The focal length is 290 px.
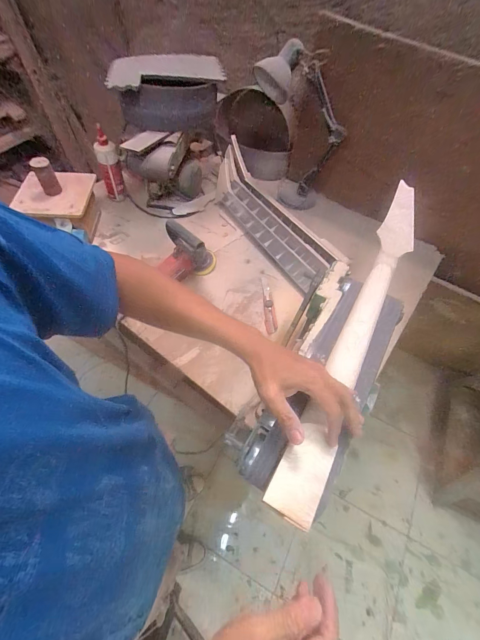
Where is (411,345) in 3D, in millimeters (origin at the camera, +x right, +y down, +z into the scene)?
(844, 125, 1439)

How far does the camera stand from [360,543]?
1.140 meters

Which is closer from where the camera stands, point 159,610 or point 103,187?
point 159,610

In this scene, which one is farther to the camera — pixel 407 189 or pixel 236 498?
pixel 236 498

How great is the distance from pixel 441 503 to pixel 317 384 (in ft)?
4.313

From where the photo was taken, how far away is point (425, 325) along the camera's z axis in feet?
3.908

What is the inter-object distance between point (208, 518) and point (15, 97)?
2201 mm

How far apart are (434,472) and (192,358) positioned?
4.100ft

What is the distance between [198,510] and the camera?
1171 mm

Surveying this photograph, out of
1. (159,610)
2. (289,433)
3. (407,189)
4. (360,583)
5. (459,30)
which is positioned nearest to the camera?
(289,433)

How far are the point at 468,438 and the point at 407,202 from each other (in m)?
1.237

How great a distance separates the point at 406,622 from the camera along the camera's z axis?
3.304 ft

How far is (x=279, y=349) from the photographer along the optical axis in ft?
1.277

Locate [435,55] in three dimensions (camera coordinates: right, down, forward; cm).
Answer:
(46.9, -63.5, 70.4)

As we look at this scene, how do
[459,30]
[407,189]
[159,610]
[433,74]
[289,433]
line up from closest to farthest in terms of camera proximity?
[289,433], [159,610], [407,189], [433,74], [459,30]

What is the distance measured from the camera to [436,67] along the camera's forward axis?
0.699 m

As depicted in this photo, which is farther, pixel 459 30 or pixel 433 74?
pixel 459 30

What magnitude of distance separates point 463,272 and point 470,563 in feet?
3.599

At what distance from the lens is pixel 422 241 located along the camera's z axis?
104.6 centimetres

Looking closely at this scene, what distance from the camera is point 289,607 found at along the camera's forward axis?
0.920 feet

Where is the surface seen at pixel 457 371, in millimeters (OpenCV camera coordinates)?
(1051, 250, 1416)

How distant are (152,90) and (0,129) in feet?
4.524

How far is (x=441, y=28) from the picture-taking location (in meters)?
0.835
